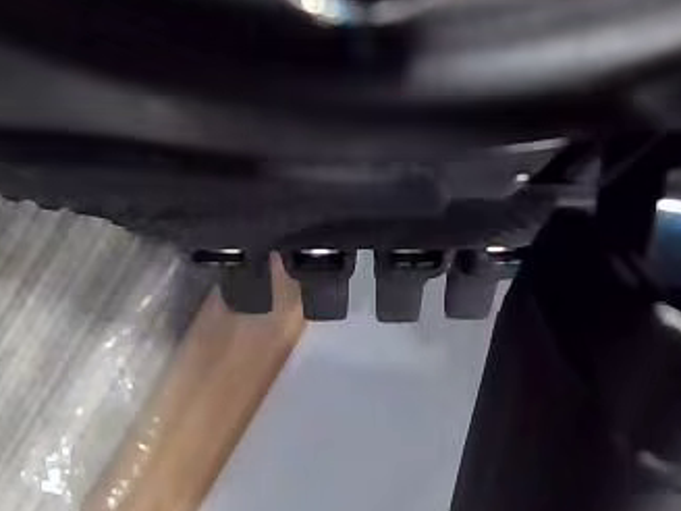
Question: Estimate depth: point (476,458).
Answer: 63 mm

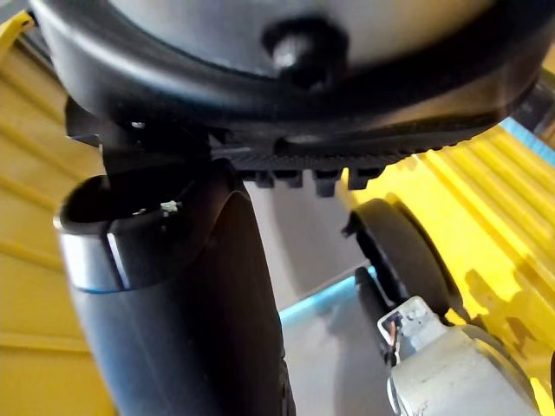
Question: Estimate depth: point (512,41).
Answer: 48 mm

